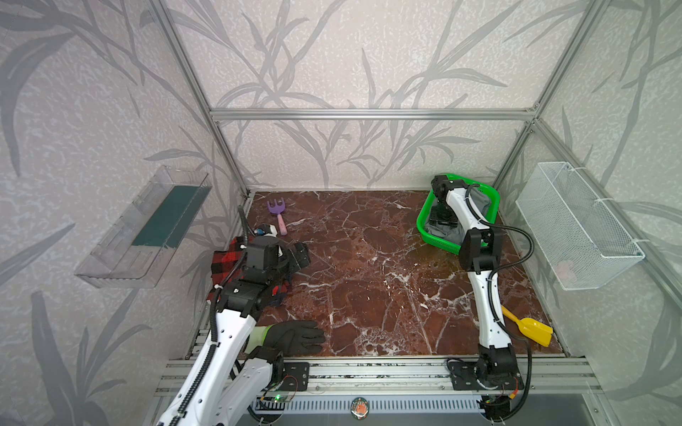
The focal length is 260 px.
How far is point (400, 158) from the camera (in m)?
1.167
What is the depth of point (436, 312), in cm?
88.5
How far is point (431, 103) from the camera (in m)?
0.967
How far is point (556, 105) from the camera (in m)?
0.910
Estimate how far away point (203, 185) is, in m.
0.765
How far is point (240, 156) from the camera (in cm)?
113.7
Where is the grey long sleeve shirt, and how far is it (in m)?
(479, 198), 1.095 m
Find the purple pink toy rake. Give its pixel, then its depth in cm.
(277, 208), 117.0 cm
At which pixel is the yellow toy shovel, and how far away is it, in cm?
(535, 331), 83.5 cm
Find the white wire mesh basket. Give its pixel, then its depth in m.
(592, 248), 0.621 m
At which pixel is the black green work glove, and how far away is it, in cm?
(268, 342), 81.4 cm
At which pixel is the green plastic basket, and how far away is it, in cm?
(495, 196), 110.0 cm
